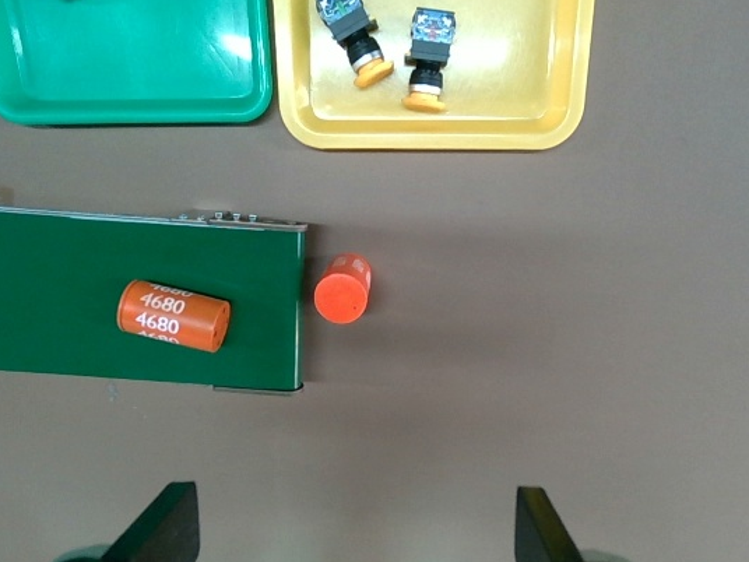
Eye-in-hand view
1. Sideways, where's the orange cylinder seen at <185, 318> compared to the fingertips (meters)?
0.167 m to the left
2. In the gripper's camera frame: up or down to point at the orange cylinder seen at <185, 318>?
up
